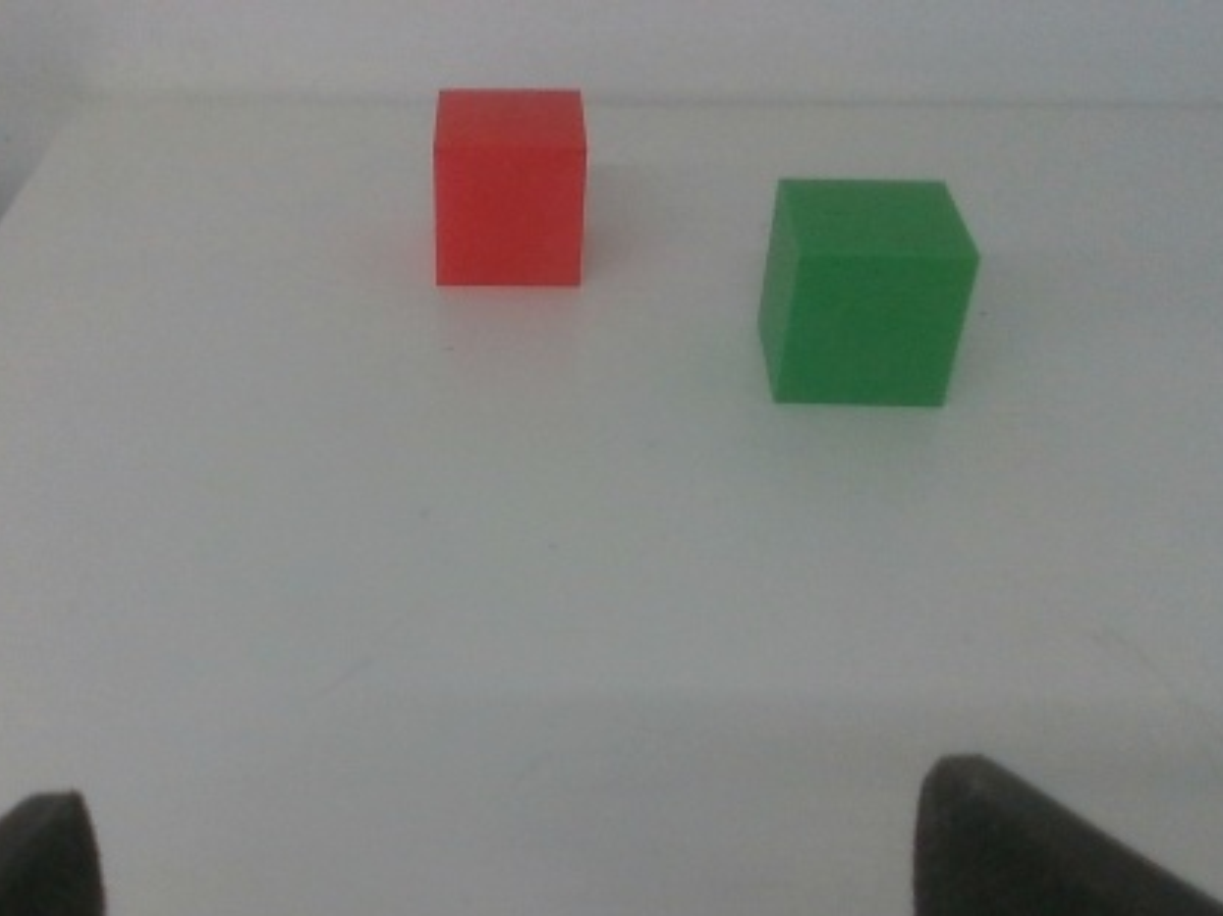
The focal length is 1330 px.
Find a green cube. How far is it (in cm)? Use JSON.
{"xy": [873, 254], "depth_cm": 37.4}
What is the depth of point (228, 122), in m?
0.60
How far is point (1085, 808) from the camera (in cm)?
28.3
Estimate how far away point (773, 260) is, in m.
0.41
